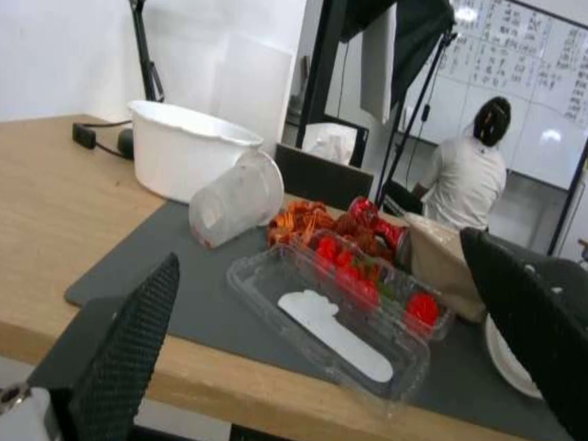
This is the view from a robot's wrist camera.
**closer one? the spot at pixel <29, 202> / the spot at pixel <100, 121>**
the spot at pixel <29, 202>

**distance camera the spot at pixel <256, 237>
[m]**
0.469 metres

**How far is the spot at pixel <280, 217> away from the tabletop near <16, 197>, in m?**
0.314 metres

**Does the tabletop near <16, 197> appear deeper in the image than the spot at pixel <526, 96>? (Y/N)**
N

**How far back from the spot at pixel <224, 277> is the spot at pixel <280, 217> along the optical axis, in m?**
0.128 metres

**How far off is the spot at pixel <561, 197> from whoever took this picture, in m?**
3.005 metres

